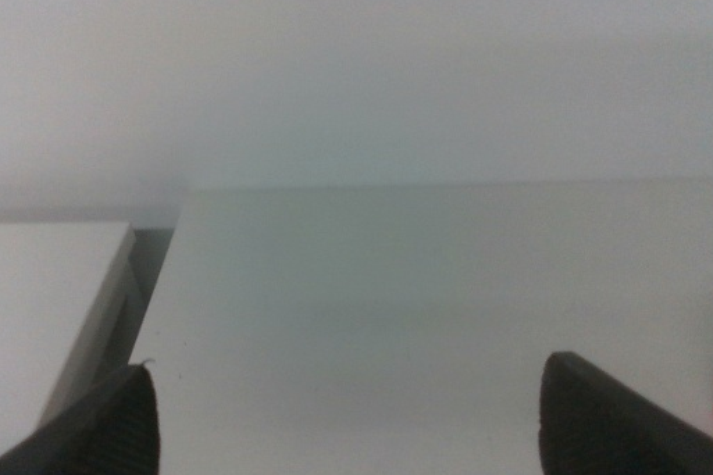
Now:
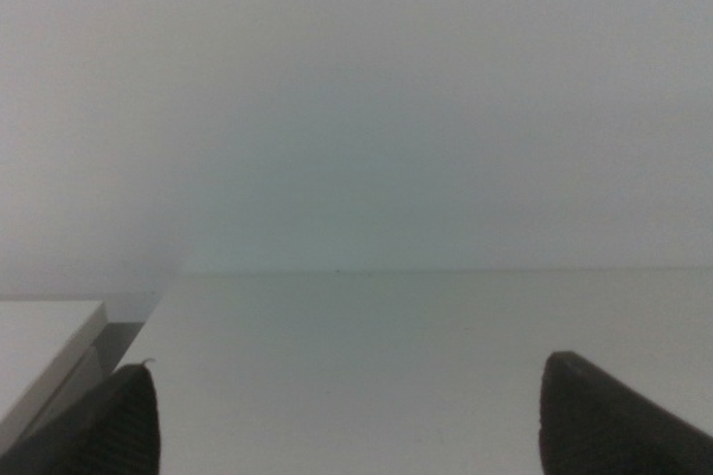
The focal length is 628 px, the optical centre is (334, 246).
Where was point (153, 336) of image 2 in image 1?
[179, 258]
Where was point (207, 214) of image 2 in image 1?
[213, 140]
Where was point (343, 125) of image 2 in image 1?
[332, 61]
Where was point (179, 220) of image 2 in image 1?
[188, 145]
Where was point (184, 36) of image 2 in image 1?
out of view
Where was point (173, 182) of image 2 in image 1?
[179, 113]
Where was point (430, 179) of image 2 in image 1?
[411, 107]
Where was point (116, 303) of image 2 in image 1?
[138, 214]
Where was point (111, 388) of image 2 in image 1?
on the gripper
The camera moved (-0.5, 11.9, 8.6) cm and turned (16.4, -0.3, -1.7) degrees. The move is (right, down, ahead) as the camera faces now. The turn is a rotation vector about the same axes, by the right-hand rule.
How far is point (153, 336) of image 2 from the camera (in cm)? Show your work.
In image 1: (179, 258)
Lens distortion: small
Corrected for the turn = (179, 258) rotated by (-16.4, 0.3, 1.7) degrees = (172, 439)
Parallax in y = 439 - 336 = 103 px
Pixels from centre = 439 - 246 = 193 px
Depth = (focal length × move down - pixels from centre × move ahead) / parallax = (628 × 11.9 - 193 × 8.6) / 103 = (7473.2 - 1659.8) / 103 = 5813.4 / 103 = 56.4 cm
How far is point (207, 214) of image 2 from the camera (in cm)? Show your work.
In image 1: (213, 140)
Lens distortion: small
Corrected for the turn = (213, 140) rotated by (-16.4, 0.3, 1.7) degrees = (218, 318)
Parallax in y = 318 - 214 = 104 px
Pixels from centre = 318 - 246 = 72 px
Depth = (focal length × move down - pixels from centre × move ahead) / parallax = (628 × 11.9 - 72 × 8.6) / 104 = (7473.2 - 619.2) / 104 = 6854 / 104 = 65.9 cm
